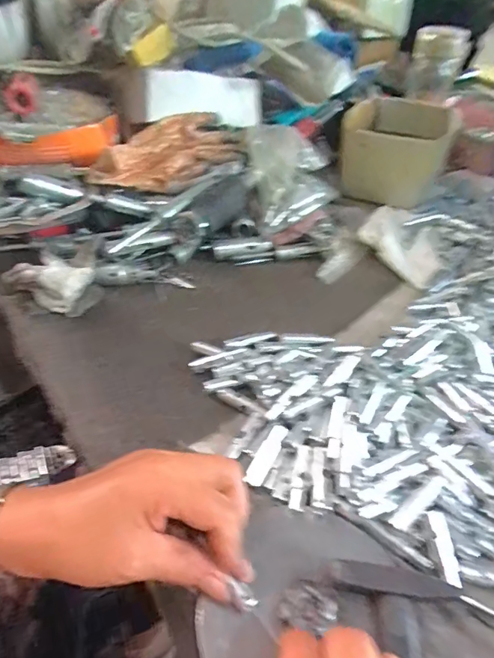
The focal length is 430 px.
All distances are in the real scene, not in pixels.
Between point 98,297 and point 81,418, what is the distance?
14.8 cm

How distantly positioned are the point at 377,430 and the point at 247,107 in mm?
523

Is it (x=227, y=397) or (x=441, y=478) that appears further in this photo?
(x=227, y=397)

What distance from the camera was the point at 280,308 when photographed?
0.477 meters

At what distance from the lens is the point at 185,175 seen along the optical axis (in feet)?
1.771

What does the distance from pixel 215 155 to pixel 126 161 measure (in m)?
0.114

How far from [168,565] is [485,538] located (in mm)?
217

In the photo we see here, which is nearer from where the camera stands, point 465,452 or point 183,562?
point 183,562

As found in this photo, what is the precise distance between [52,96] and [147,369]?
37.8cm

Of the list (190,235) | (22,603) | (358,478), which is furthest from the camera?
(190,235)

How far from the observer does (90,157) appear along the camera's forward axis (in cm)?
50.2

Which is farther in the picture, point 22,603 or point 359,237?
point 359,237

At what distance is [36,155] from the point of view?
1.610 ft

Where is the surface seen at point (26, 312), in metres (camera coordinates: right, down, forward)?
(-0.222, -0.016, 0.434)

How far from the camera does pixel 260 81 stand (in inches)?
24.76

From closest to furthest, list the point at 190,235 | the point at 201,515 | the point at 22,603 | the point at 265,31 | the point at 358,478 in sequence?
the point at 201,515 → the point at 358,478 → the point at 22,603 → the point at 190,235 → the point at 265,31

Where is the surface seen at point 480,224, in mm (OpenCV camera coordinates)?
(309, -138, 572)

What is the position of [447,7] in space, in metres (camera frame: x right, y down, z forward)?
(0.461, -0.742, 0.996)

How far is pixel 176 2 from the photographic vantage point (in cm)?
66.3

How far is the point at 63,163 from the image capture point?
1.646 ft

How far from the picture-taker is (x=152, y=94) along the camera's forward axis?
22.07 inches

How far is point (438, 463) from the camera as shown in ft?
1.027

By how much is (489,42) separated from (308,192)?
243.9 cm
